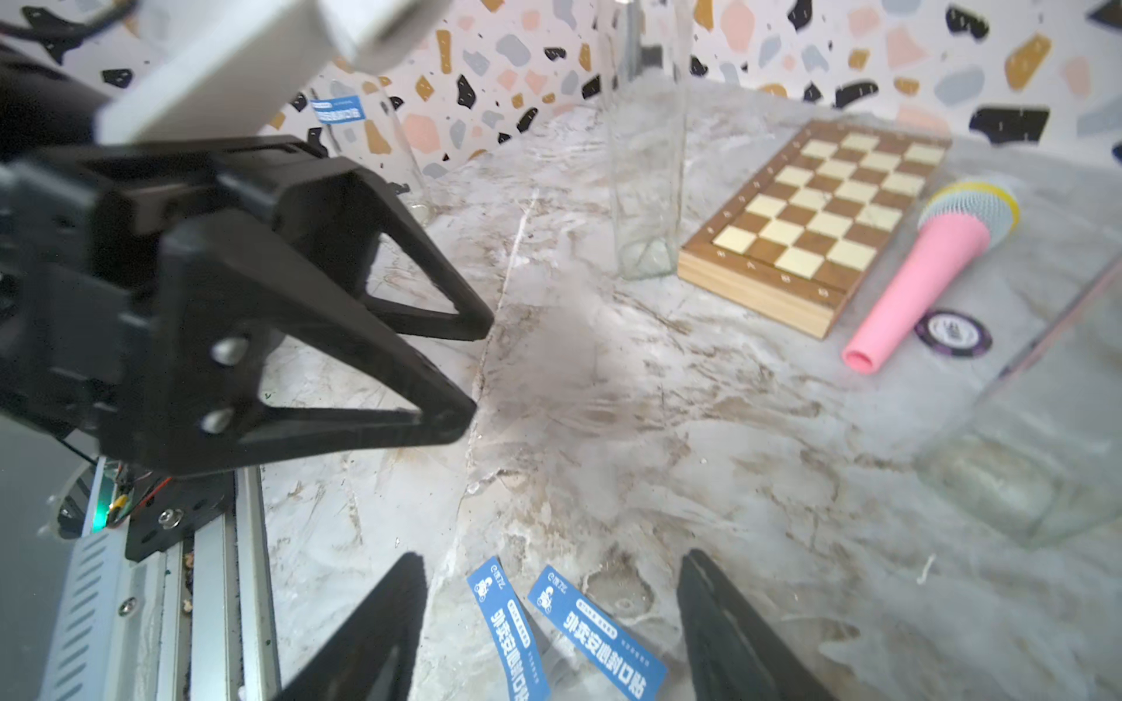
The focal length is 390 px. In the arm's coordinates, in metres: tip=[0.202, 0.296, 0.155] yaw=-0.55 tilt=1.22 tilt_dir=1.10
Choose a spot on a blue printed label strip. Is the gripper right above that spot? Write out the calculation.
Blue printed label strip: at (637, 673)
Spot straight below the gripper: (609, 659)
Offset right in the image ≈ 0.013 m
Offset up in the image ≈ -0.006 m
Image right, in the arm's axes = (cos(yaw), sin(yaw)) = (cos(-0.55), sin(-0.55)) = (0.853, -0.523)
Image up, in the arm's axes = (-sin(yaw), cos(yaw)) = (0.523, 0.853)
Move = offset right * image right + offset up * image up = 0.013 * (0.853, -0.523) + (-0.006) * (0.523, 0.853) = (0.008, -0.012) m
New position = tip + move = (0.202, 0.296) + (0.008, -0.012) = (0.210, 0.284) m
Distance to move = sqrt(0.008^2 + (-0.012)^2) = 0.014 m
Lined up (within 0.02 m)? 0.014 < 0.02, so yes
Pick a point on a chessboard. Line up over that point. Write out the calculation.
Chessboard: at (785, 252)
Spot straight below the gripper: (609, 659)
Offset right in the image ≈ 0.159 m
Offset up in the image ≈ 0.230 m
Image right, in the arm's axes = (cos(yaw), sin(yaw)) = (cos(-0.55), sin(-0.55)) = (0.853, -0.523)
Image up, in the arm's axes = (-sin(yaw), cos(yaw)) = (0.523, 0.853)
Move = offset right * image right + offset up * image up = 0.159 * (0.853, -0.523) + 0.230 * (0.523, 0.853) = (0.256, 0.113) m
New position = tip + move = (0.202, 0.296) + (0.256, 0.113) = (0.458, 0.409) m
Distance to move = sqrt(0.256^2 + 0.113^2) = 0.280 m
Lined up before the move (within 0.02 m)? 0.280 >= 0.02, so no
